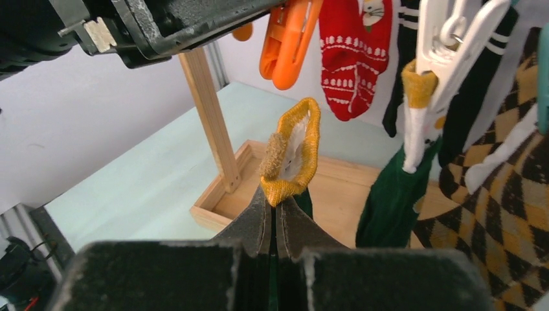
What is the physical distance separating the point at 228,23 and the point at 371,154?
2.091 ft

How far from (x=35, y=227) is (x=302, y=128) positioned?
32.44 inches

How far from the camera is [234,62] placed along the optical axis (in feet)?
3.30

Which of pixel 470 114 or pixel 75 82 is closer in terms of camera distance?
pixel 470 114

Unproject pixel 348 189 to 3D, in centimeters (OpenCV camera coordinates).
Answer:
(15.8, 7.5, 61.5)

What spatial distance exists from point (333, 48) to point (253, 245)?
0.48 meters

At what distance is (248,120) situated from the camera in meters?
0.87

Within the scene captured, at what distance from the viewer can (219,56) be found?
1.03m

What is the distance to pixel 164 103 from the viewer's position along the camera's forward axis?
3.139 feet

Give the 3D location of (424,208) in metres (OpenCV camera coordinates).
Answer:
(0.292, 0.105, 0.549)

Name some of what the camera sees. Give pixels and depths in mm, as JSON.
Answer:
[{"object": "yellow cuff", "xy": [294, 153], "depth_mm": 123}, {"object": "base tray", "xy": [349, 188], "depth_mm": 617}]

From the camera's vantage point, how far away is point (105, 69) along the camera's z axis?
77.9cm

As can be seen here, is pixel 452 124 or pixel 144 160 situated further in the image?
pixel 144 160

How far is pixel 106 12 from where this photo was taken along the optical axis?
95mm

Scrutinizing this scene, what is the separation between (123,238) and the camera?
613 millimetres

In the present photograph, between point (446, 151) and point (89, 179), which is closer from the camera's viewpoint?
point (446, 151)

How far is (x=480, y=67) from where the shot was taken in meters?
0.44

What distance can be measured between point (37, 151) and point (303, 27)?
0.89 metres
